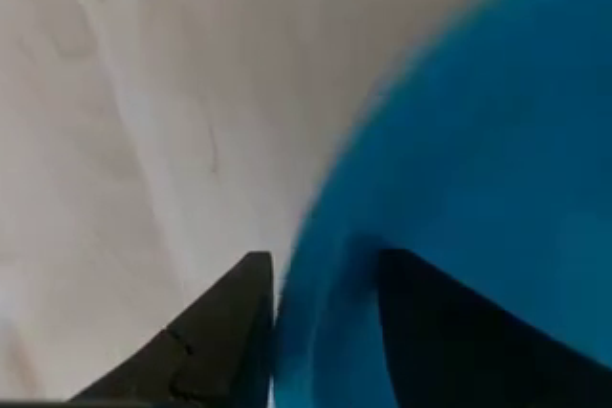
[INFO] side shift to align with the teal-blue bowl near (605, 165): 0.056 meters right
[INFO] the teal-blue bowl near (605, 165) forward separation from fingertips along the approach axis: 0.016 meters
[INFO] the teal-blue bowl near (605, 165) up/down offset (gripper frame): 0.014 meters up
